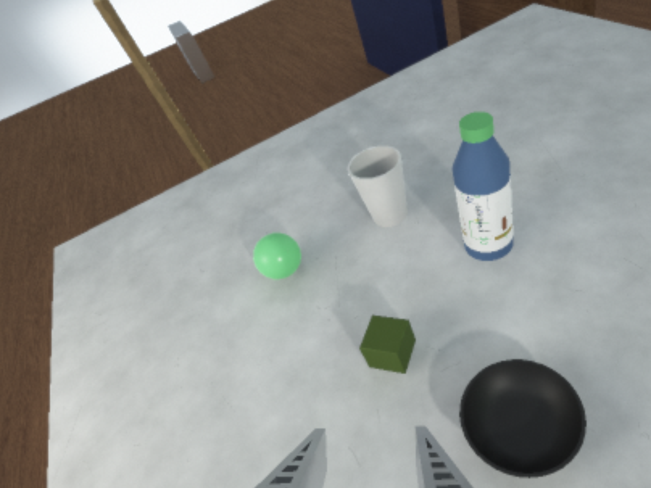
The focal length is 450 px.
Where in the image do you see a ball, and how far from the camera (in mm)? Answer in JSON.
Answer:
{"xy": [277, 255], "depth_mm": 528}

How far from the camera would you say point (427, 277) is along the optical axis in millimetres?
488

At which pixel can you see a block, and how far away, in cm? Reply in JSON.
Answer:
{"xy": [389, 343], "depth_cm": 40.2}

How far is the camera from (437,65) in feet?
2.742

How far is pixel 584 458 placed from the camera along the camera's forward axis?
0.313 metres

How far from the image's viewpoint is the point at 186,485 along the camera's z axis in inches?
16.48

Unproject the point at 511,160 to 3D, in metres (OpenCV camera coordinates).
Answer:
(0.253, -0.114, 0.579)

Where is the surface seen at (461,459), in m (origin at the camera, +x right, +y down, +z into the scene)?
(0.111, 0.176, 0.345)

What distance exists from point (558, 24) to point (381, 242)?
60.3 cm

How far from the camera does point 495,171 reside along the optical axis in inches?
15.66

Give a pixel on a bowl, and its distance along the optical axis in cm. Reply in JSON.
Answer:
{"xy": [522, 417], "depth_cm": 34.6}

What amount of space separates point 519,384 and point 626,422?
0.275 feet

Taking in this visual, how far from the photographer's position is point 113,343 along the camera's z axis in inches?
23.13

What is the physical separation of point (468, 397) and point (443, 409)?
0.107 ft

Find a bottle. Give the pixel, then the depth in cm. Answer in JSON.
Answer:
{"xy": [484, 189], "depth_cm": 40.7}

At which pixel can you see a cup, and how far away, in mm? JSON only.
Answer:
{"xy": [381, 189], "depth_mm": 517}

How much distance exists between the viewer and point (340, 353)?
1.506 feet

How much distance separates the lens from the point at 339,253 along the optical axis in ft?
1.852
